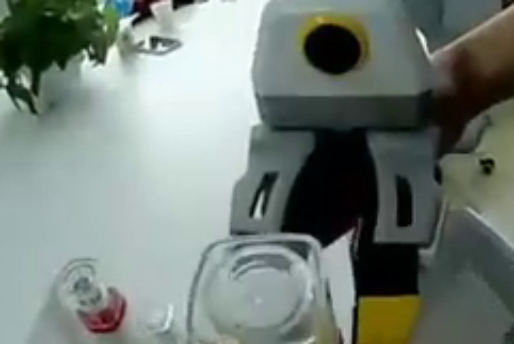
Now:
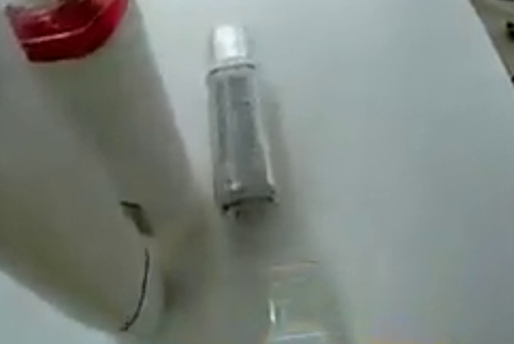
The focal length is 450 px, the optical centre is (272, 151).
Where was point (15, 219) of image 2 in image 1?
out of view
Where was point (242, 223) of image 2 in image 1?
out of view
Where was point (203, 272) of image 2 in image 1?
out of view
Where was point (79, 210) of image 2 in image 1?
out of view
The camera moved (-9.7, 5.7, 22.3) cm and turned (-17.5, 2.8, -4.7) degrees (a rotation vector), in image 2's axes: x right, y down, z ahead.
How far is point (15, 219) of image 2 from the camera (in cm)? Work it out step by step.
Match in image 1: out of view, so can't triangulate
Depth by eye: about 9.2 cm
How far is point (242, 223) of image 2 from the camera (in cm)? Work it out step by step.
Match in image 1: out of view, so can't triangulate
Depth by eye: about 21.5 cm
